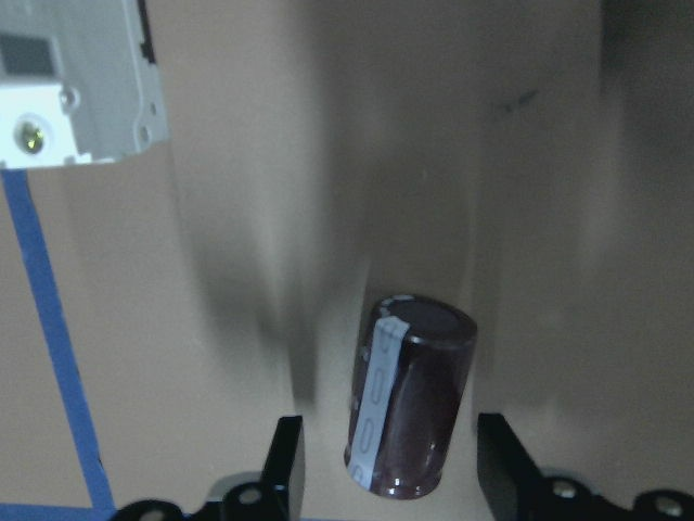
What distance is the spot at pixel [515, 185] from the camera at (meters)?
0.14 m
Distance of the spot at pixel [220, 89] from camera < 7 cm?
no
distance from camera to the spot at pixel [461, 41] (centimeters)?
13 cm
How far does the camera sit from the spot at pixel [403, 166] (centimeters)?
14 cm
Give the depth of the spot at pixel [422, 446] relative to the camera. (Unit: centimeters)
13 cm
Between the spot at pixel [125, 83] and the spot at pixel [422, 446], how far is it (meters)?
0.12 m
